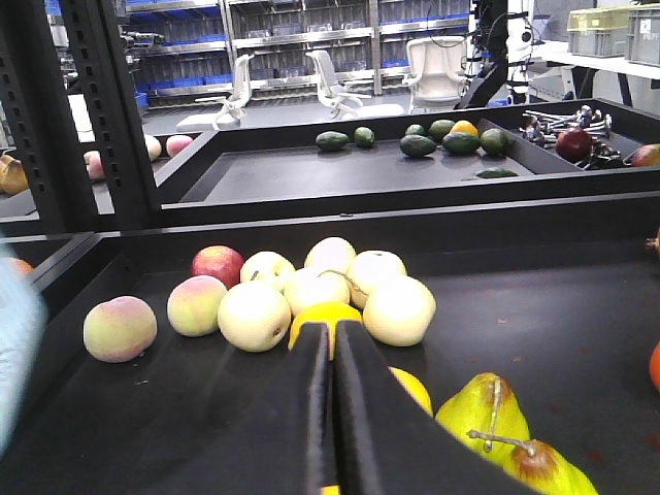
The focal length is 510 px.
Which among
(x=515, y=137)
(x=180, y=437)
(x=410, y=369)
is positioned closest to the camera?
(x=180, y=437)

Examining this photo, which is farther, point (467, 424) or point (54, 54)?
point (54, 54)

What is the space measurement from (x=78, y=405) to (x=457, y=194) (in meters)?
0.654

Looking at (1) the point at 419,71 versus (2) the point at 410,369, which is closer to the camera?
(2) the point at 410,369

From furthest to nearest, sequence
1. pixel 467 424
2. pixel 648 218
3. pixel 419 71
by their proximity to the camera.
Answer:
pixel 419 71 > pixel 648 218 > pixel 467 424

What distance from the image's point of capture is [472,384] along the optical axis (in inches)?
16.49

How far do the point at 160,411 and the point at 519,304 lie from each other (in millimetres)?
450

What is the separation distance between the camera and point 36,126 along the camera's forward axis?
81.6cm

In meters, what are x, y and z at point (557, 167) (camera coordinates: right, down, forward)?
(0.482, -0.137, 1.071)

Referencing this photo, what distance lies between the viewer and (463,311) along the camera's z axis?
0.658 metres

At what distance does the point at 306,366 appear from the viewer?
0.305 feet

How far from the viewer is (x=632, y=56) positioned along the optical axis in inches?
88.21

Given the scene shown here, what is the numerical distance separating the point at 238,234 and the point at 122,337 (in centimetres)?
26.9

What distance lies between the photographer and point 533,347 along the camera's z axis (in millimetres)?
576

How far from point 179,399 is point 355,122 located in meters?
1.168

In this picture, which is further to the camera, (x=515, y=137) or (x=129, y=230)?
(x=515, y=137)

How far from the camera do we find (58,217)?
86.8cm

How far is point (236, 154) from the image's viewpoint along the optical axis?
1572 mm

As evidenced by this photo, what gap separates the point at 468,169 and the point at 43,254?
0.911m

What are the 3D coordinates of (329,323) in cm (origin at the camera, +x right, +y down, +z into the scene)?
(0.3, 10.0, 56.2)

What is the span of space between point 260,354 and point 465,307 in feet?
0.884

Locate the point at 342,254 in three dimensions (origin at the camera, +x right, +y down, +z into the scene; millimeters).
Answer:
(22, 30, 708)

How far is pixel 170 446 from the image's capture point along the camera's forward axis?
1.618 feet
